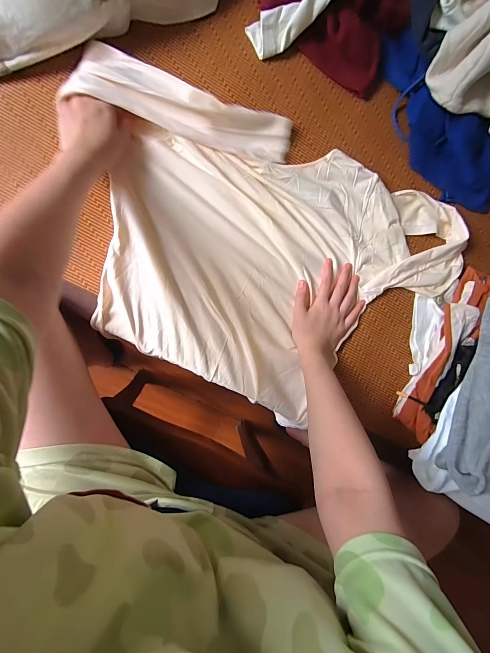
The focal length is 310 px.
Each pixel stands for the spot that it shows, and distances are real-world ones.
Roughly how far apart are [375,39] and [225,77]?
255 millimetres

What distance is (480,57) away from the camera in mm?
454

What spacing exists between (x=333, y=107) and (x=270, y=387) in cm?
49.4

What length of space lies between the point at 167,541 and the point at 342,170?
1.864ft

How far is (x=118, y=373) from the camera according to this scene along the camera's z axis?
963mm

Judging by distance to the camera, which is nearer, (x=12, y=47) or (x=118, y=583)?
(x=118, y=583)

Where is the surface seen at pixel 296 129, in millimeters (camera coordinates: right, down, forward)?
(87, -335, 525)

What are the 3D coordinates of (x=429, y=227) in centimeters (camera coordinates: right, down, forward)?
(33.7, -18.2, 56.6)

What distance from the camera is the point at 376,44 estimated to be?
512 mm

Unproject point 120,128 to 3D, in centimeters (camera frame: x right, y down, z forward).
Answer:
(-17.9, -28.4, 44.4)

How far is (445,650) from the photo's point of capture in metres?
0.192

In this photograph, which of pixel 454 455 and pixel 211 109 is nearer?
pixel 454 455

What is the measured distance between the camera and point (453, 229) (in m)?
0.567

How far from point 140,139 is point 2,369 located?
407 millimetres

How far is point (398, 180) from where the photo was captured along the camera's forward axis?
562mm

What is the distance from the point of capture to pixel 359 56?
511mm

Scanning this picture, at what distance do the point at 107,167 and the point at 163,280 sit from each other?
0.578 ft

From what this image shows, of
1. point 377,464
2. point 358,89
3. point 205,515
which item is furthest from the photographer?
point 358,89

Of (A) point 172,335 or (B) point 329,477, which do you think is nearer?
(B) point 329,477

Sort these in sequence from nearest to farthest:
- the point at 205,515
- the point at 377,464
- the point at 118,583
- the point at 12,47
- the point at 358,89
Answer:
the point at 118,583 → the point at 377,464 → the point at 205,515 → the point at 12,47 → the point at 358,89

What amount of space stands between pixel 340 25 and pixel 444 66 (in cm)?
17.6

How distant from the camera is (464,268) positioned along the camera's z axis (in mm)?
582

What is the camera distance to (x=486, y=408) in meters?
0.412
